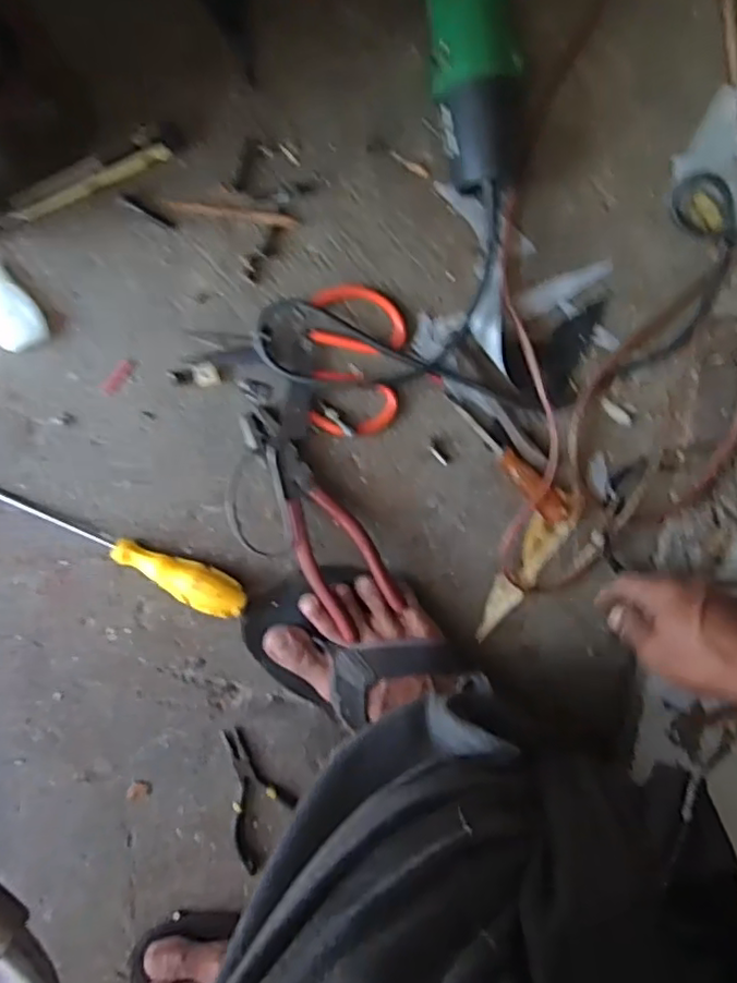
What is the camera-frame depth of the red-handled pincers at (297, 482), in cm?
53.0
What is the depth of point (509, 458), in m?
0.541
